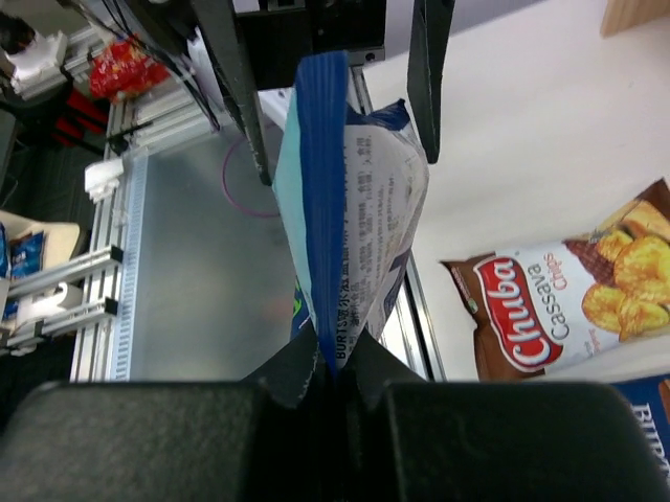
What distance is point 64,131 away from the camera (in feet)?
5.78

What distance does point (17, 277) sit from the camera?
1347mm

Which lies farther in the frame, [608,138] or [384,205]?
[608,138]

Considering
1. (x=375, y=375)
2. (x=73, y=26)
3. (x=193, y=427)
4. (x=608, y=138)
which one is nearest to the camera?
(x=193, y=427)

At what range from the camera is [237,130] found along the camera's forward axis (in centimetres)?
82.9

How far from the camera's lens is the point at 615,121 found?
22.93 inches

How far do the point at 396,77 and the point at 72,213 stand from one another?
2082mm

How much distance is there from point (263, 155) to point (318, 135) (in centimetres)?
13.6

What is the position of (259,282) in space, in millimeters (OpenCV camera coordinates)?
(-129, 44, 660)

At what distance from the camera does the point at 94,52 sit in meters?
1.11

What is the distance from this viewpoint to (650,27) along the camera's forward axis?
627 millimetres

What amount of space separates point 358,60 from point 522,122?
0.46 m

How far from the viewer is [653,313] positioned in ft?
1.35

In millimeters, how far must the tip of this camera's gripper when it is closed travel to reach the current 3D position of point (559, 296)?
377

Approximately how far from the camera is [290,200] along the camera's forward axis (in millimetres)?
99

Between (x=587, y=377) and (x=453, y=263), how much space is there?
19.8 centimetres

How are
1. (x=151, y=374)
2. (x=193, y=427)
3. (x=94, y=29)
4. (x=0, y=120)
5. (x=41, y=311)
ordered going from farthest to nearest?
(x=0, y=120) > (x=94, y=29) > (x=41, y=311) > (x=151, y=374) > (x=193, y=427)

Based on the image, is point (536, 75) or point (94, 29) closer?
point (536, 75)

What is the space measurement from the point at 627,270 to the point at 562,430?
0.48 metres

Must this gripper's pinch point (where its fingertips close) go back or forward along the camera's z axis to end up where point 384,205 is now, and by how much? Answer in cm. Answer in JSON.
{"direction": "back", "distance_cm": 3.9}

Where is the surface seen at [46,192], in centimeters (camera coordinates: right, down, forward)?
(-167.7, -35.9, 232.3)

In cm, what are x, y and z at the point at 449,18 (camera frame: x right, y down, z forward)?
(5.7, -12.2, 20.9)

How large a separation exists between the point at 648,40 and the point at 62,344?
1128 millimetres

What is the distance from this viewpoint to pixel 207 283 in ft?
2.27

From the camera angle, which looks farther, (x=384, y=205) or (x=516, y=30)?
(x=516, y=30)

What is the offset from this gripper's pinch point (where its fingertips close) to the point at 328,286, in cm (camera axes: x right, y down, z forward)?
(-0.1, -1.2, -5.2)

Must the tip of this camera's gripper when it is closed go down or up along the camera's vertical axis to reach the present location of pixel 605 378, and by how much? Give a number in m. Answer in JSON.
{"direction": "down", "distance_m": 0.119}
